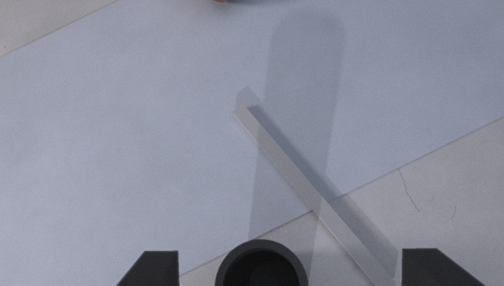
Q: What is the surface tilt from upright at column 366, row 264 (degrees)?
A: roughly 90°
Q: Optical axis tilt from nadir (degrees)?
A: roughly 21°
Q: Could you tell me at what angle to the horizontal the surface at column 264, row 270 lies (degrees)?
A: roughly 0°
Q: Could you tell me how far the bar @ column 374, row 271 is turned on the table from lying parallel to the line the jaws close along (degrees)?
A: roughly 53°
